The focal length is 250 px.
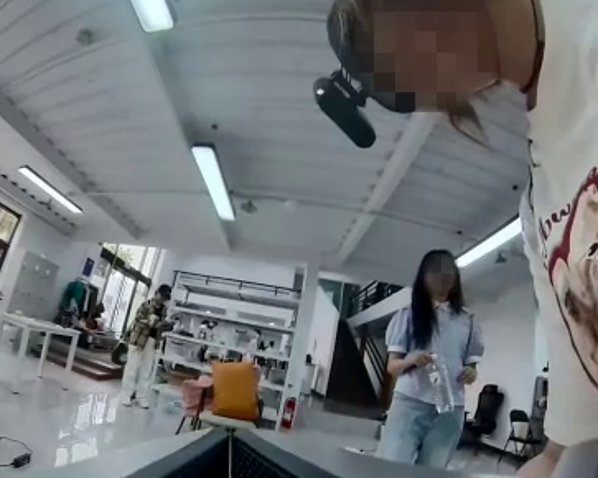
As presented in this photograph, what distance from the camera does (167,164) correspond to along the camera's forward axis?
2.748 metres

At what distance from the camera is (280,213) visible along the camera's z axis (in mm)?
3556

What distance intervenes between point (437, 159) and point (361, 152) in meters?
0.715

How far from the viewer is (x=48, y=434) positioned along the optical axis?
2.757ft

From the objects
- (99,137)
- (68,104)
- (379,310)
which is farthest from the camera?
(379,310)

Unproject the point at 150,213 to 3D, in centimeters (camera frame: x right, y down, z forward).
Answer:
(-243.0, -54.4, 377.5)

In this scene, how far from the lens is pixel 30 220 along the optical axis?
3027 millimetres

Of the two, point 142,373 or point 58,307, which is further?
point 58,307

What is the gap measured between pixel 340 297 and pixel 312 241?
6.891 ft

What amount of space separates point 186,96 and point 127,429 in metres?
3.136

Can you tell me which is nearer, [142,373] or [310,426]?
[142,373]

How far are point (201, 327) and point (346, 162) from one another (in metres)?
2.929

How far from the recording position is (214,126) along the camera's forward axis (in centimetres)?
230.1

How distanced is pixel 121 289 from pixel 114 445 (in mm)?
3971

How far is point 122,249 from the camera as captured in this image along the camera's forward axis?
442.3 centimetres

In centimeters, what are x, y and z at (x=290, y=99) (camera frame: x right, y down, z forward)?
(-2.4, -114.8, 206.1)

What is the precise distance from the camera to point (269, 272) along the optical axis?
4752 mm

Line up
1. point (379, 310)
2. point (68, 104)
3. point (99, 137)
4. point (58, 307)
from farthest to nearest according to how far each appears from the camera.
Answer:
point (379, 310), point (58, 307), point (99, 137), point (68, 104)

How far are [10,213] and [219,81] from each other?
4634mm

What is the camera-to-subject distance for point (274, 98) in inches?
80.63

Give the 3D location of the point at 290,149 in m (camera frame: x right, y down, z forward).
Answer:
(-0.059, -0.890, 2.548)

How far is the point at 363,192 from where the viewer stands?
300.4 cm
